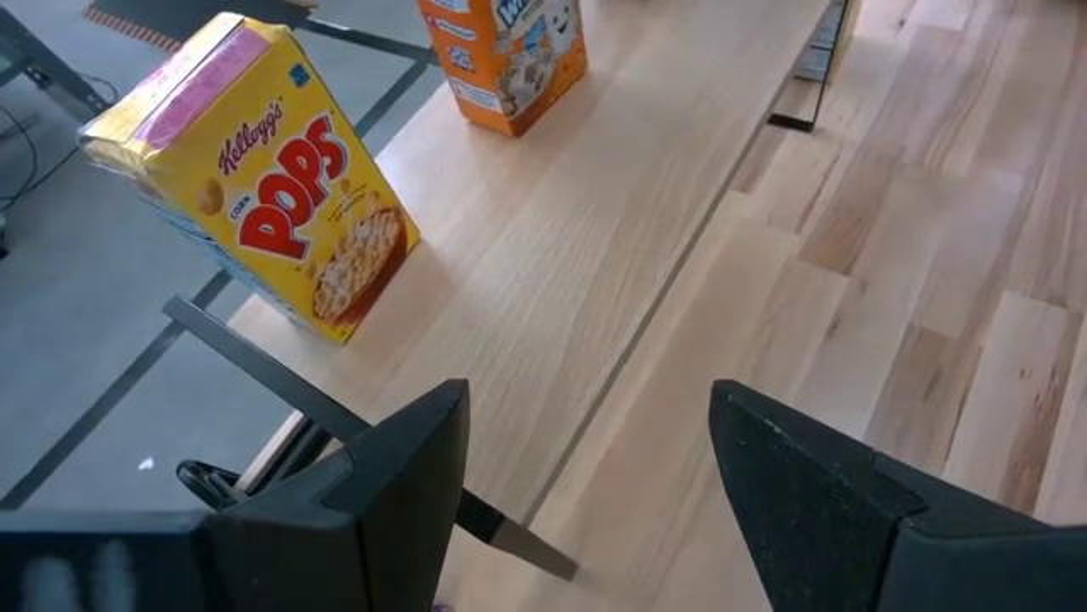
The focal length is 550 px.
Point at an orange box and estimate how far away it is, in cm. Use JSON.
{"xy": [506, 62], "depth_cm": 27.9}
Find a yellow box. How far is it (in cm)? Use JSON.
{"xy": [255, 170], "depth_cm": 20.2}
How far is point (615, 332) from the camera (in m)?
0.244
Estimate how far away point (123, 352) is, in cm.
166.8
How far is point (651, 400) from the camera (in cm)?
37.9
